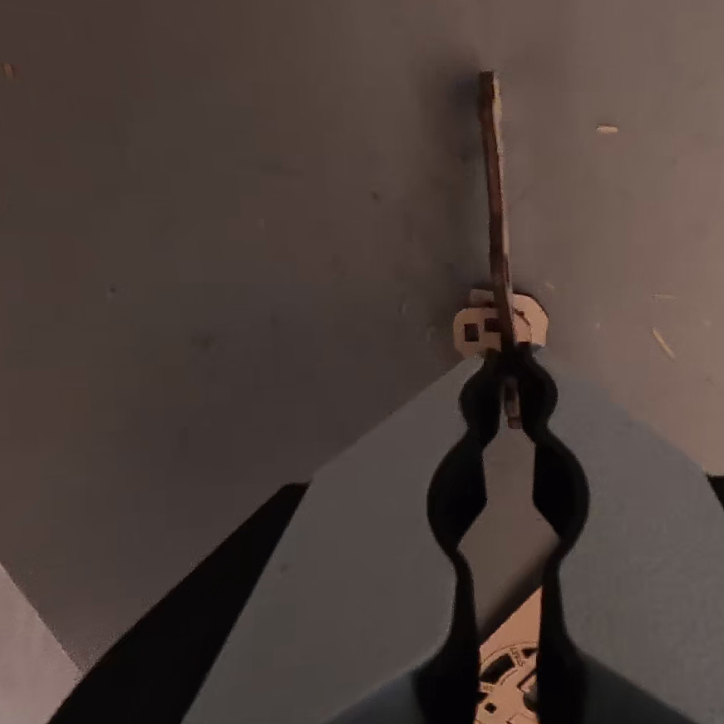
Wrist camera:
Operator: When you look at this photo, can you tell me which of the two, pixel <693, 164> or pixel <130, 233>, is positioned farther away from the camera that took it?
Robot: Pixel <130, 233>.
Operator: Pixel <525, 366> — depth? Measure in cm.
Robot: 12.3 cm.
Operator: How far is pixel <148, 126> from me, looking through this camera? Measure in cm.
Robot: 17.5 cm.
Operator: distance camera pixel <374, 106>
Measure in cm.
Robot: 15.6 cm.
Operator: please estimate depth for pixel <144, 591>
Measure in cm.
Robot: 21.9 cm.
Operator: What is the distance between pixel <144, 591> and pixel <557, 371>, measured point to point? Measure in cm.
Robot: 15.8 cm.
Operator: Report the depth value at pixel <557, 371>. Measure in cm.
Robot: 11.7 cm.
